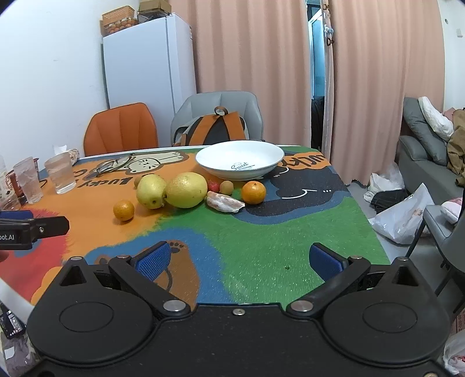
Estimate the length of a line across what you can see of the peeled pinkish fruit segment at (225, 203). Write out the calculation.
Actual size ≈ 6.2 cm
Edge pixels: (206, 198), (240, 208)
Size in pixels = √((240 - 206)² + (208 - 198)²) = 35 px
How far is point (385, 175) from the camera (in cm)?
171.4
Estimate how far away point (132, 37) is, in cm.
98.3
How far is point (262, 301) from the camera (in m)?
0.209
